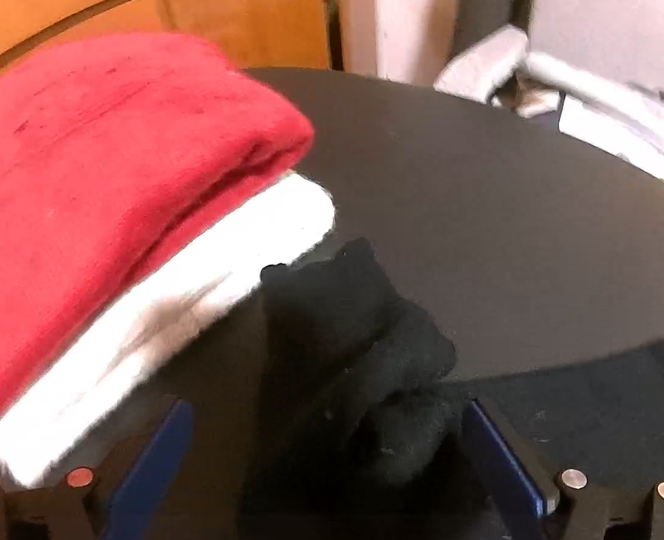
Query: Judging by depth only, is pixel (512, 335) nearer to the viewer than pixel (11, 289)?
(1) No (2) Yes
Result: 1
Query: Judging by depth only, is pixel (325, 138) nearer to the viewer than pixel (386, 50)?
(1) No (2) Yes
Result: 2
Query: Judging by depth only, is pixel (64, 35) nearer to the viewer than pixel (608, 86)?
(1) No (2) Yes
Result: 2
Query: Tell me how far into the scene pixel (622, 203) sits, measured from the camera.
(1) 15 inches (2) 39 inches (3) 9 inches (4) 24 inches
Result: 3
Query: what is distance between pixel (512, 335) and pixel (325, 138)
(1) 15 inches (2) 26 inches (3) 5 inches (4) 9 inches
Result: 4
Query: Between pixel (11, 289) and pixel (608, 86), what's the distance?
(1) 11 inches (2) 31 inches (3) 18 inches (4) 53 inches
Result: 2
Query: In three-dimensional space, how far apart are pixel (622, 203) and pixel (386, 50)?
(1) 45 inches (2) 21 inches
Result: 1
